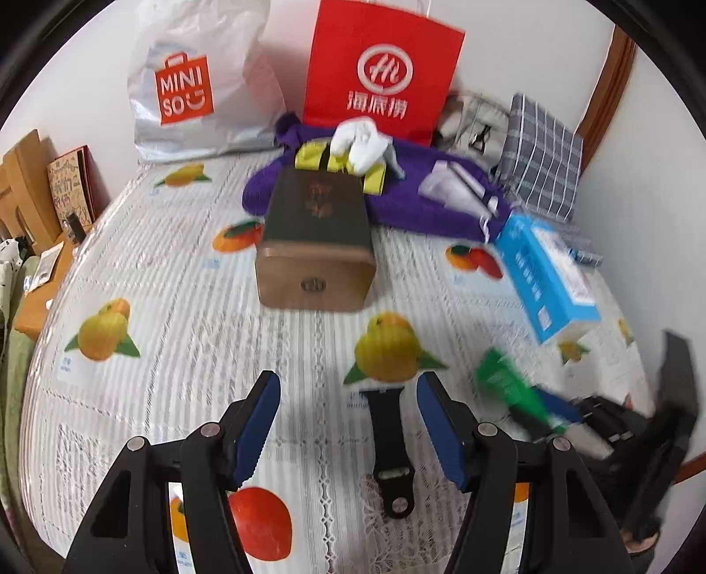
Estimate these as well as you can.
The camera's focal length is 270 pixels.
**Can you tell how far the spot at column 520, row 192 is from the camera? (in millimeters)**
about 401 mm

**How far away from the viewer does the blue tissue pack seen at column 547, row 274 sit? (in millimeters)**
about 230 mm

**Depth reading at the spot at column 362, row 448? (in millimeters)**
about 161 mm

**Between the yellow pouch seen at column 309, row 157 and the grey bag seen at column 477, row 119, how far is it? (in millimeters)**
about 339 mm

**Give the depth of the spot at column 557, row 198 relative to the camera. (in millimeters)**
about 421 mm

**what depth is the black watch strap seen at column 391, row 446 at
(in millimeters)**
about 164 mm

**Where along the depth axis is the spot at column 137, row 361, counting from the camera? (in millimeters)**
about 158 mm

